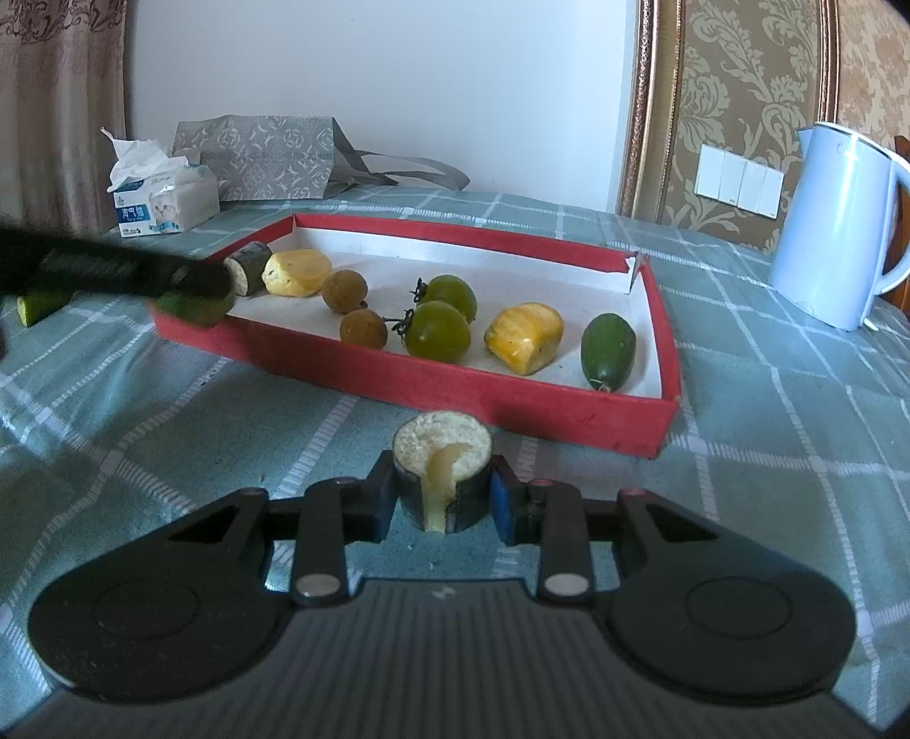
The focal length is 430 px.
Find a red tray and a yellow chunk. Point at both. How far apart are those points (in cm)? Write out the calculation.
Red tray: pixel (617, 422), depth ≈ 17.2 cm
Yellow chunk: pixel (526, 335), depth ≈ 22.5 cm
Gap across the image ≈ 5.1 cm
Depth gap = 22.5 - 17.2 = 5.3 cm
Distance = √(gap across the image² + depth gap²) = √(5.1² + 5.3²) = 7.4 cm
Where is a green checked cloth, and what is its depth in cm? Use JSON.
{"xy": [124, 430], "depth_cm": 17.6}
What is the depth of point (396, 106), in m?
0.720
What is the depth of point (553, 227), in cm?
48.3
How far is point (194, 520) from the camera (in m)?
0.069
